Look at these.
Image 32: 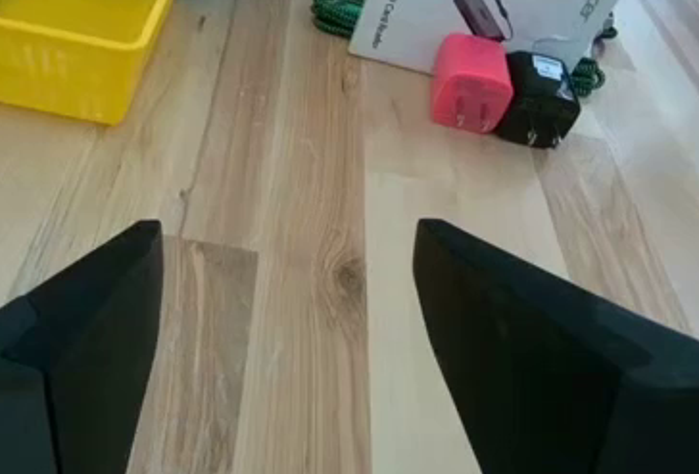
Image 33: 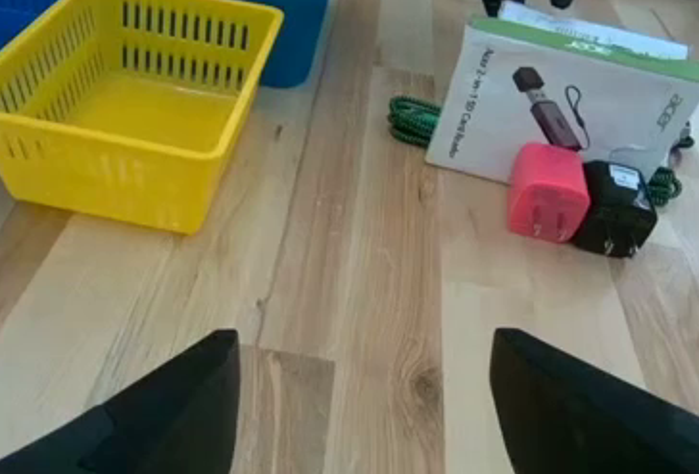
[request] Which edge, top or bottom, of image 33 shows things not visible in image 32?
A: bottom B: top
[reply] B
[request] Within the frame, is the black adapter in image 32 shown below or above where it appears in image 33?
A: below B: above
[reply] B
